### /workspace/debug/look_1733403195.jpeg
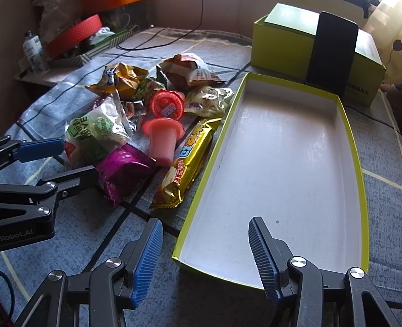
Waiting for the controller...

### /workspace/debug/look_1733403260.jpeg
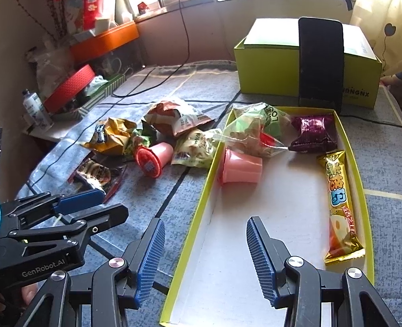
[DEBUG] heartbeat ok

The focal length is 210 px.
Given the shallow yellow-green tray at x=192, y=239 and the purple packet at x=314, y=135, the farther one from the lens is the purple packet.
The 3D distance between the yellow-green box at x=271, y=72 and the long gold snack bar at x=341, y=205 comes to 27.1 cm.
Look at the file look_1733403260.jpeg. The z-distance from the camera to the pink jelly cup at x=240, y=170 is 20.7 cm.
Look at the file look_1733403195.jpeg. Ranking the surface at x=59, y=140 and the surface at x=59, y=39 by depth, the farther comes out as the surface at x=59, y=39.
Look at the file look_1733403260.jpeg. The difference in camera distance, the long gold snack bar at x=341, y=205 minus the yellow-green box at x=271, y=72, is -18.0 cm.
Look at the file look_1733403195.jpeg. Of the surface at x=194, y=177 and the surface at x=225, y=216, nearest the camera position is the surface at x=225, y=216.
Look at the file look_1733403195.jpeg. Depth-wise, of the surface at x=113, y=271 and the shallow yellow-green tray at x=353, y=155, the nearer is the surface at x=113, y=271.
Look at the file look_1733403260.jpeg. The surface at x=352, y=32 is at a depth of 26.3 cm.
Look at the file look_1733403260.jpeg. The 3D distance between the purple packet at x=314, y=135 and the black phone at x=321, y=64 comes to 14.3 cm.
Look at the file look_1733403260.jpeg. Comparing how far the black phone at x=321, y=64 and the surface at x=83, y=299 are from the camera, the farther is the black phone at x=321, y=64.
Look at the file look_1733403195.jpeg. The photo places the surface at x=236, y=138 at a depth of 24.5 cm.
